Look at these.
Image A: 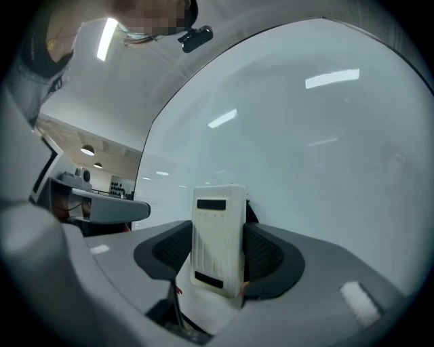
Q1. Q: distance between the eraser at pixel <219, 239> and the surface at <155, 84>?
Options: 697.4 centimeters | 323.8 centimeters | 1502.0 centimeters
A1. 323.8 centimeters

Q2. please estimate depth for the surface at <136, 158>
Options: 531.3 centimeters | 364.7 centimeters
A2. 531.3 centimeters

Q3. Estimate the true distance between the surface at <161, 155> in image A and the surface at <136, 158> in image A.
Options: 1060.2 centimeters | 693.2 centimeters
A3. 693.2 centimeters

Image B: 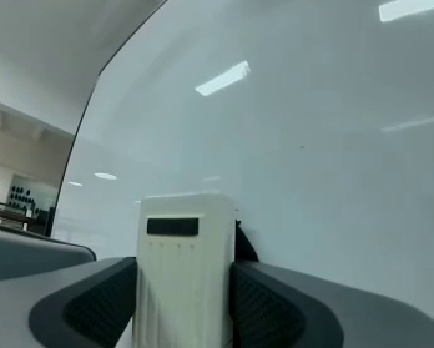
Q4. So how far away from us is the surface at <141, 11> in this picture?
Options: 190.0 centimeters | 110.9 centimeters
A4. 190.0 centimeters

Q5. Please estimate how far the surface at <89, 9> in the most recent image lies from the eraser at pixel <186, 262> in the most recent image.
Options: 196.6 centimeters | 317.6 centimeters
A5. 317.6 centimeters

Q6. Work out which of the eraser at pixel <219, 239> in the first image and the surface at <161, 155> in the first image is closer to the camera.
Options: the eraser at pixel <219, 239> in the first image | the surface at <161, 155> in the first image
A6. the eraser at pixel <219, 239> in the first image

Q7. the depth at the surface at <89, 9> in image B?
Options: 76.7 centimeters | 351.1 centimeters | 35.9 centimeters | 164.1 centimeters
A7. 164.1 centimeters

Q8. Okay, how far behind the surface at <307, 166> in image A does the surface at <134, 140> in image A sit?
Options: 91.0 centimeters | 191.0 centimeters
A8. 191.0 centimeters

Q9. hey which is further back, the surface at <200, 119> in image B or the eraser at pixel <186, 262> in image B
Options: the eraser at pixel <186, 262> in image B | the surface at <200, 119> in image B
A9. the surface at <200, 119> in image B

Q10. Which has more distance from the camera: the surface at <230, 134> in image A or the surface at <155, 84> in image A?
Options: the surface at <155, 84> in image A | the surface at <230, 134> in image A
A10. the surface at <155, 84> in image A

